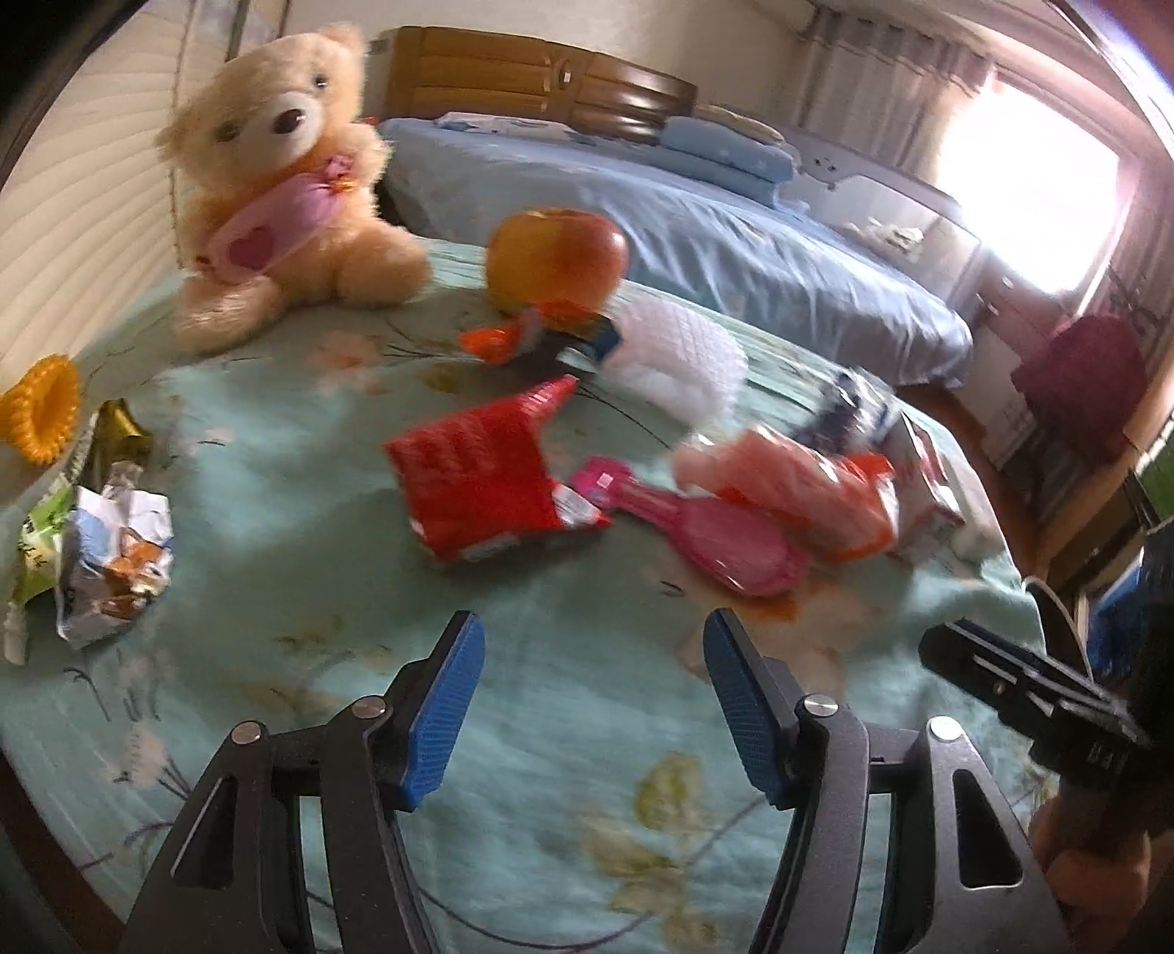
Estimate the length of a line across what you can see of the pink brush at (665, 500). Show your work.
True span ≈ 10.8 cm
Edge pixels: (594, 457), (798, 582)
Span in the image = sqrt((798 - 594)^2 + (582 - 457)^2) = 239 px
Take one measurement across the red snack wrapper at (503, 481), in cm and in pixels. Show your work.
True span ≈ 4.4 cm
Edge pixels: (478, 407), (523, 537)
Span in the image = sqrt((523 - 478)^2 + (537 - 407)^2) = 138 px
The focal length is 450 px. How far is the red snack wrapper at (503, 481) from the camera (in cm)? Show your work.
Depth = focal length * true span / span in the image = 450 * 4.4 / 138 = 14.3 cm
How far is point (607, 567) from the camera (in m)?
0.17
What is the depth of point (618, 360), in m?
0.23
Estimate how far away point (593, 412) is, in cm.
23.7
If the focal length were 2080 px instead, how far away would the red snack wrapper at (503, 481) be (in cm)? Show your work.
Depth = focal length * true span / span in the image = 2080 * 4.4 / 138 = 66.3 cm
